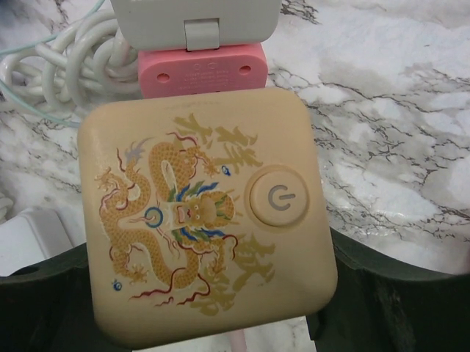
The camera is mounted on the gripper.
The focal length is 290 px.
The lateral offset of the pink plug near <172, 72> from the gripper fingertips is 23mm to the left.
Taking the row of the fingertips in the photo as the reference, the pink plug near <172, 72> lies above it.
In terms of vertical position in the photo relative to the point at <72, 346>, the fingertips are further up.
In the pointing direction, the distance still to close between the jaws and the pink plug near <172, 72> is 39mm.
